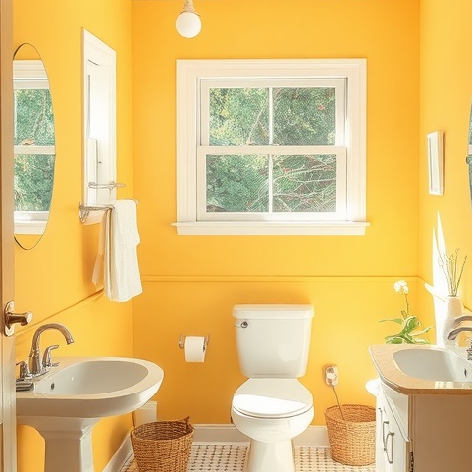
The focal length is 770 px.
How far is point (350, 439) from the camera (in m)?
3.979
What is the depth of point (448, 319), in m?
2.975
